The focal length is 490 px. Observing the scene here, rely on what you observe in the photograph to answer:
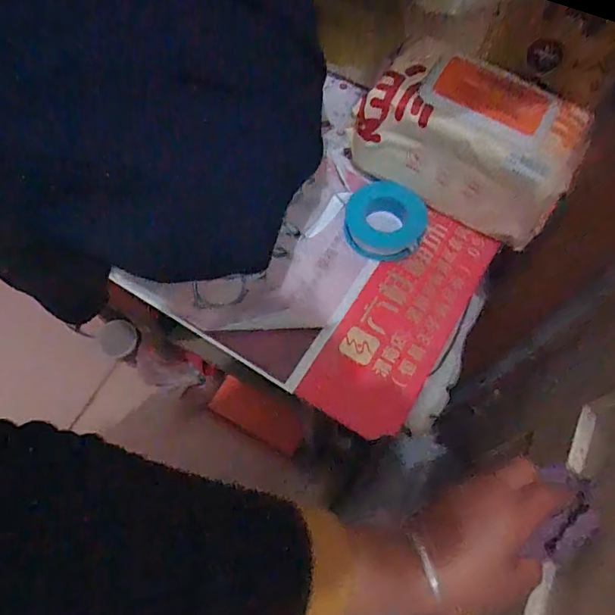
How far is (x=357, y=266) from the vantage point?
1.315 feet

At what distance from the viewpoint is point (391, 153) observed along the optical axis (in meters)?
0.384

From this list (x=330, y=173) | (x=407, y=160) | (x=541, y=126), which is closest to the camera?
(x=541, y=126)

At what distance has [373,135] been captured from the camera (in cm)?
38.2

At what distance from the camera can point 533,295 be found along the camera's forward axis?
556 millimetres

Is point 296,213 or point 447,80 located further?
point 296,213

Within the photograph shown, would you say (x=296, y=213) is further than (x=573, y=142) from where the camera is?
Yes

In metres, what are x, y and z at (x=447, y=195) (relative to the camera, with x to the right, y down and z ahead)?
(0.113, -0.091, 0.395)

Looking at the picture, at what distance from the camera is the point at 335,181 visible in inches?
16.80

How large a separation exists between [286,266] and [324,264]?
3.1cm

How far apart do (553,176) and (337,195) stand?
0.164 metres

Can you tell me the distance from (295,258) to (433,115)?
0.489ft

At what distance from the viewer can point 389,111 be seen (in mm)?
361

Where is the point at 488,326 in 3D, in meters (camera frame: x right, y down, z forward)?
(0.214, 0.023, 0.579)

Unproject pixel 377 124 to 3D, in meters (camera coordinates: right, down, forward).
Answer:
(0.054, -0.142, 0.380)

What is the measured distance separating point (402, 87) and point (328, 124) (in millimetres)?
116

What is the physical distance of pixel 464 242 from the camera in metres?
0.408

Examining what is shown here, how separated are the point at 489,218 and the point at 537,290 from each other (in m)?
0.203

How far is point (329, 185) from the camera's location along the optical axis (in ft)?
1.399

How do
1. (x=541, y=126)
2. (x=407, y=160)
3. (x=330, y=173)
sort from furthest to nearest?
(x=330, y=173), (x=407, y=160), (x=541, y=126)

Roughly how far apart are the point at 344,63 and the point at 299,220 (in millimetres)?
170

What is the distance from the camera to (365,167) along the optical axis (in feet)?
1.342

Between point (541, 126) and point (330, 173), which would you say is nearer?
point (541, 126)
